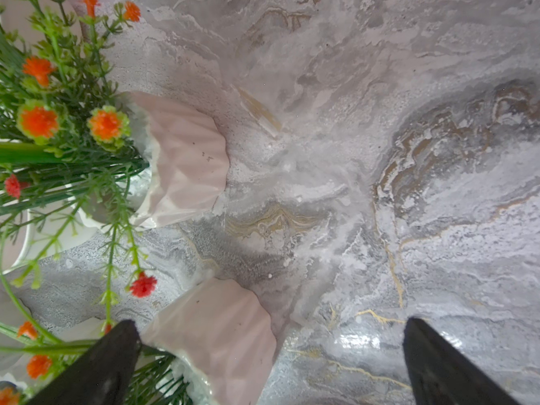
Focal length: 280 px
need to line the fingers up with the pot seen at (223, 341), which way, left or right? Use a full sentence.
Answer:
Compared with the jaws, the pot seen at (223, 341) is off to the left.
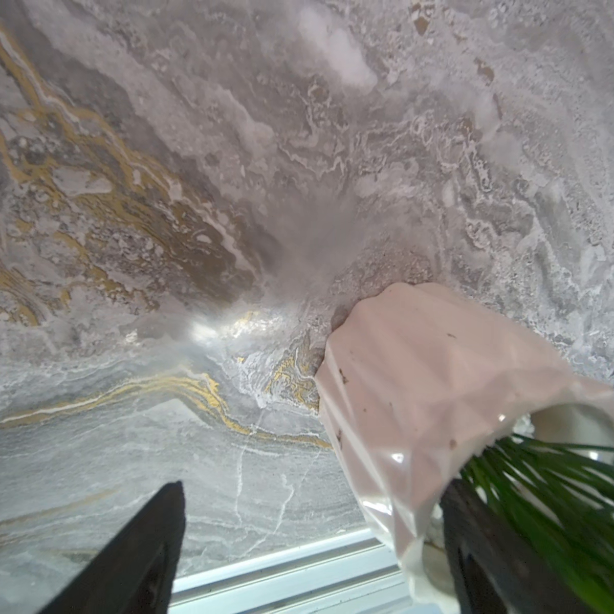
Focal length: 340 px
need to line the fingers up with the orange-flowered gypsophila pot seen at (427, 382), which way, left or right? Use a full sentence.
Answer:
Compared with the jaws, the orange-flowered gypsophila pot seen at (427, 382) is off to the right.
